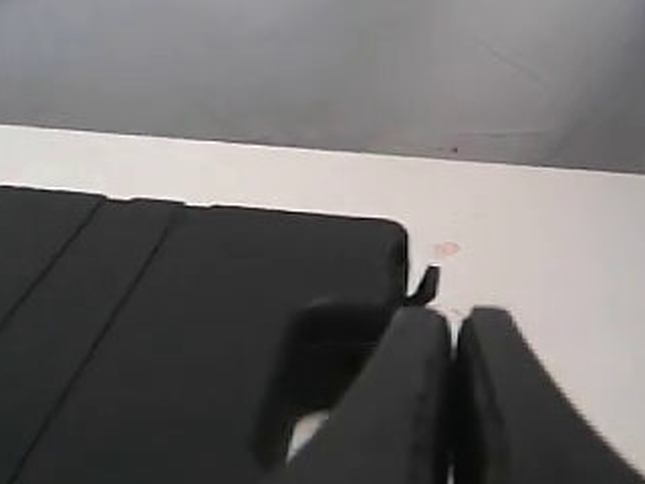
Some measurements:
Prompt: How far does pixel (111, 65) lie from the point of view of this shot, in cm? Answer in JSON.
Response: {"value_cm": 97.8}

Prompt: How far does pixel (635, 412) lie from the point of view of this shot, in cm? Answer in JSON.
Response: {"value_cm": 46.1}

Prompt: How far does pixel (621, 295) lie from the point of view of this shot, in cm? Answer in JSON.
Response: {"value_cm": 55.0}

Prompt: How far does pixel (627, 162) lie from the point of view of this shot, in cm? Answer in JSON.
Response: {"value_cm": 99.5}

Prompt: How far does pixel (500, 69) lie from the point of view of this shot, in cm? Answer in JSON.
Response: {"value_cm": 95.5}

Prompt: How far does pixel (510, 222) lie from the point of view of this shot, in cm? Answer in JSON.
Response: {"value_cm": 62.2}

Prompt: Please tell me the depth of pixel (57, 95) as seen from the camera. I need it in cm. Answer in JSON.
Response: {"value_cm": 99.8}

